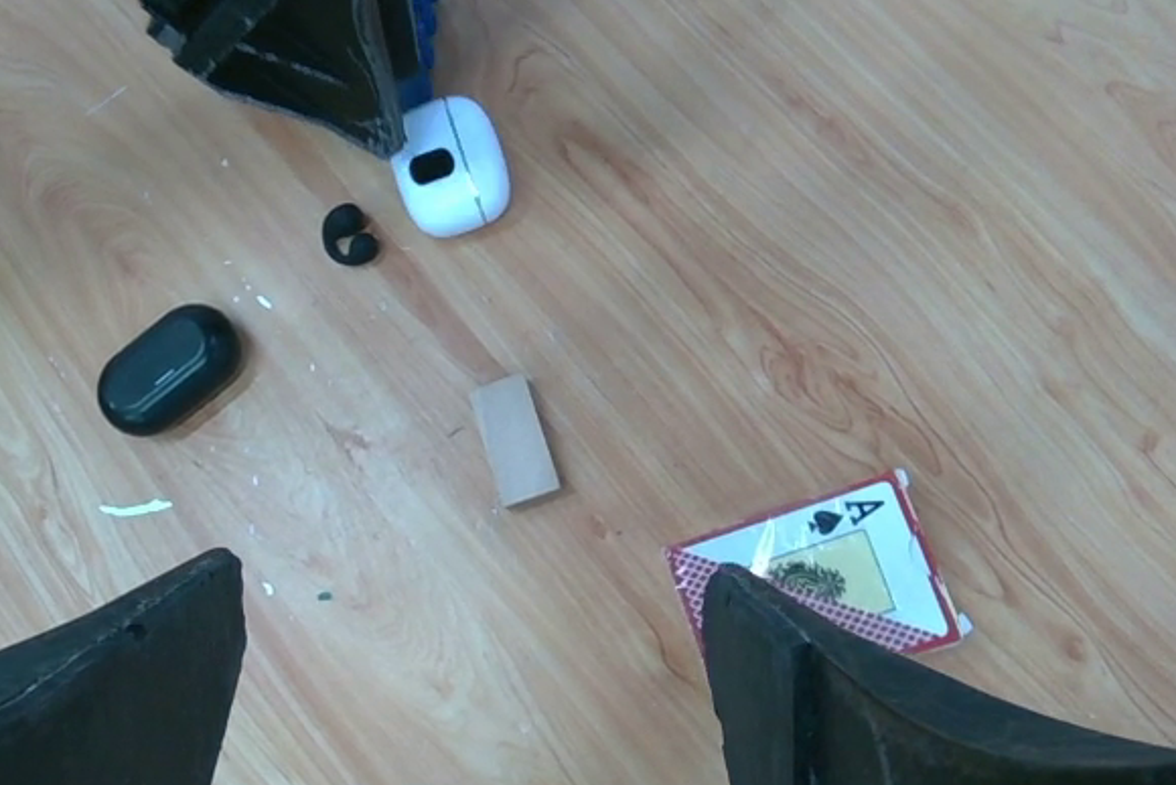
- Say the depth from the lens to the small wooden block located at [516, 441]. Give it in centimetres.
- Roughly 34.9 centimetres from the viewpoint.
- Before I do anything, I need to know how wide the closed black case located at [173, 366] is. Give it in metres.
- The closed black case located at [173, 366]: about 0.040 metres.
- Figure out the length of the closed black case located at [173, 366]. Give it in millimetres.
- 66 millimetres or so.
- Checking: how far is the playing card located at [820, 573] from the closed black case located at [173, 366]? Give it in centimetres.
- Approximately 27.0 centimetres.
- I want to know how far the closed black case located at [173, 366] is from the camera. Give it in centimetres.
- It's about 36.2 centimetres away.
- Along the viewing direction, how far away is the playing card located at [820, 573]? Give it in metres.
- 0.319 metres or so.
